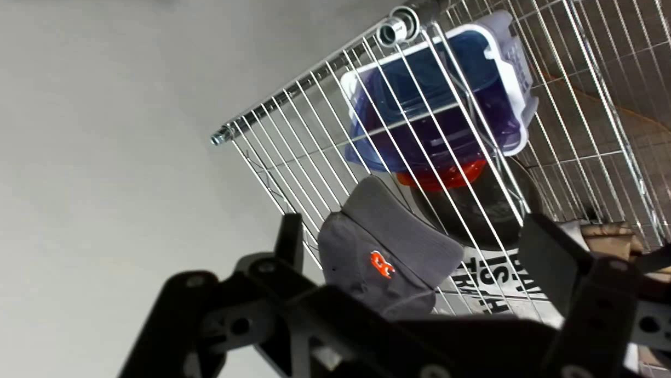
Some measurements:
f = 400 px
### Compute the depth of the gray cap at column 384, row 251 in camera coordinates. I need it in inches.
19.0 inches

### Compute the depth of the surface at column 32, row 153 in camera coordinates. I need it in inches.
23.8 inches

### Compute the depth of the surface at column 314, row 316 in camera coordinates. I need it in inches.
3.4 inches

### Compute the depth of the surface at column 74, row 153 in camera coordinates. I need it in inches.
25.3 inches

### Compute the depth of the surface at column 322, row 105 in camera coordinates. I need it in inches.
39.2 inches

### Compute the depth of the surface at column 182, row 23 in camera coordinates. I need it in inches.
29.8 inches

